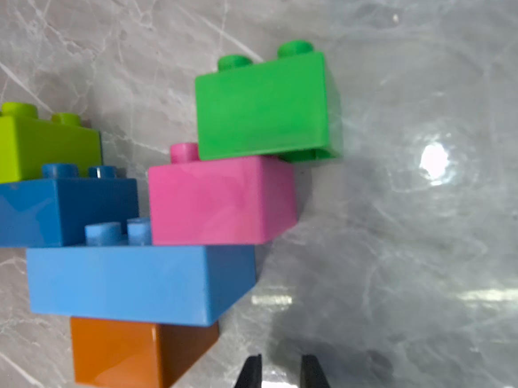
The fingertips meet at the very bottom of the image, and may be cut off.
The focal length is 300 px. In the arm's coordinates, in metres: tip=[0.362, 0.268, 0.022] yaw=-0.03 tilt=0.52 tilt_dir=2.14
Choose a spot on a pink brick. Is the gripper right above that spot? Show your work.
Pink brick: at (227, 201)
Spot straight below the gripper: (290, 359)
Gap right in the picture ≈ -0.007 m
Gap up in the picture ≈ 0.051 m
Picture right, in the arm's axes = (cos(yaw), sin(yaw)) = (cos(-0.03), sin(-0.03)) = (1.000, -0.030)
Picture up, in the arm's axes = (-sin(yaw), cos(yaw)) = (0.030, 1.000)
Move = gap right * picture right + gap up * picture up = -0.007 * (1.000, -0.030) + 0.051 * (0.030, 1.000) = (-0.005, 0.051) m
New position = tip + move = (0.362, 0.268) + (-0.005, 0.051) = (0.357, 0.319) m
Length of the move = sqrt((-0.005)^2 + 0.051^2) = 0.051 m
Lined up (within 0.02 m)? 0.051 >= 0.02, so no
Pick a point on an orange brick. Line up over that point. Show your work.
Orange brick: at (129, 356)
Spot straight below the gripper: (290, 359)
Gap right in the picture ≈ -0.036 m
Gap up in the picture ≈ 0.010 m
Picture right, in the arm's axes = (cos(yaw), sin(yaw)) = (cos(-0.03), sin(-0.03)) = (1.000, -0.030)
Picture up, in the arm's axes = (-sin(yaw), cos(yaw)) = (0.030, 1.000)
Move = gap right * picture right + gap up * picture up = -0.036 * (1.000, -0.030) + 0.010 * (0.030, 1.000) = (-0.036, 0.011) m
New position = tip + move = (0.362, 0.268) + (-0.036, 0.011) = (0.326, 0.279) m
Length of the move = sqrt((-0.036)^2 + 0.011^2) = 0.038 m
Lined up before moving (within 0.02 m)? 0.038 >= 0.02, so no
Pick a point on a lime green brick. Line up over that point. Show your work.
Lime green brick: at (2, 147)
Spot straight below the gripper: (290, 359)
Gap right in the picture ≈ -0.084 m
Gap up in the picture ≈ 0.066 m
Picture right, in the arm's axes = (cos(yaw), sin(yaw)) = (cos(-0.03), sin(-0.03)) = (1.000, -0.030)
Picture up, in the arm's axes = (-sin(yaw), cos(yaw)) = (0.030, 1.000)
Move = gap right * picture right + gap up * picture up = -0.084 * (1.000, -0.030) + 0.066 * (0.030, 1.000) = (-0.082, 0.069) m
New position = tip + move = (0.362, 0.268) + (-0.082, 0.069) = (0.280, 0.337) m
Length of the move = sqrt((-0.082)^2 + 0.069^2) = 0.107 m
Lined up before moving (within 0.02 m)? 0.107 >= 0.02, so no
